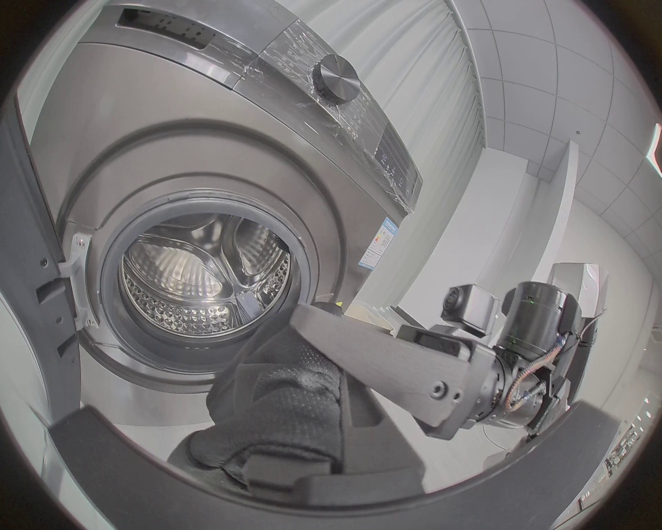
the spot at pixel x=263, y=188 observed depth = 19.3 centimetres.
the spot at pixel x=263, y=188 → the spot at pixel x=281, y=150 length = 4.9 centimetres.
depth reading for the spot at pixel x=368, y=131 = 20.9 centimetres.
camera range gap the spot at pixel x=406, y=133 over the spot at pixel x=370, y=204 = 63.7 centimetres.
distant one of the spot at pixel x=407, y=294, the spot at pixel x=281, y=150 = The spot at pixel x=407, y=294.
depth reading for the spot at pixel x=334, y=236 = 29.0 centimetres.
